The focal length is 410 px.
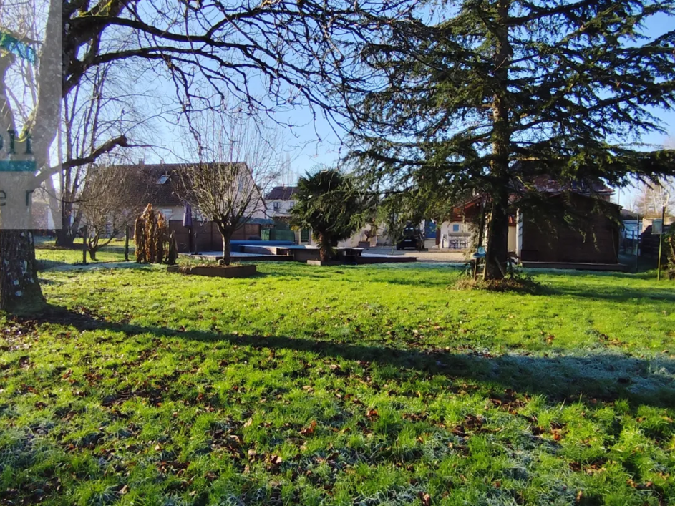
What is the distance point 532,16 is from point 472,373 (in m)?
8.07

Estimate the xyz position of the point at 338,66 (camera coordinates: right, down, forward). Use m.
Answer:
(0.03, -2.00, 4.52)

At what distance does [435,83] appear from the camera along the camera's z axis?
8.31 meters

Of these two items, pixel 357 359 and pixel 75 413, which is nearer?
pixel 75 413

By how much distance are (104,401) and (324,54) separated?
4.02 meters

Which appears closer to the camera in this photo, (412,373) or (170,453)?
(170,453)

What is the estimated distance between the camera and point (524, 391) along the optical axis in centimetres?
396

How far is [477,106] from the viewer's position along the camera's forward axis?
9.17 m

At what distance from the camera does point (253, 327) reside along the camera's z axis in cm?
623

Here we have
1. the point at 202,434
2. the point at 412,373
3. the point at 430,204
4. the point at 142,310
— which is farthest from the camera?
the point at 430,204

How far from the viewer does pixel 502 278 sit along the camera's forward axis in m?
9.97

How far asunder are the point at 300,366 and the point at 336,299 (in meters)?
3.83

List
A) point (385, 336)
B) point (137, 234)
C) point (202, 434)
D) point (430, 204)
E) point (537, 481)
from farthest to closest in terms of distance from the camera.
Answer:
point (137, 234), point (430, 204), point (385, 336), point (202, 434), point (537, 481)

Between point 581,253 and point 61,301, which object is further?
point 581,253

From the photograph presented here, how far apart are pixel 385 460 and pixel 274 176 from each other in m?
14.0

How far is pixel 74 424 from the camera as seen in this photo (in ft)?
11.2

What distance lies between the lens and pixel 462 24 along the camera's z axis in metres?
9.15

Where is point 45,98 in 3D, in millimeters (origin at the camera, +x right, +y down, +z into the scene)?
(-4344, -2300, 6542)

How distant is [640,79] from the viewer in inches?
312

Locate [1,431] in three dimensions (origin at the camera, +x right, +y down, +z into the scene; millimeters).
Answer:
(-2564, 1371, 3307)

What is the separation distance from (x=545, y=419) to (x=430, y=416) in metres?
0.98

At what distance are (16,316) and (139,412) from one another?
440cm

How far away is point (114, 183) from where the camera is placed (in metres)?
19.8
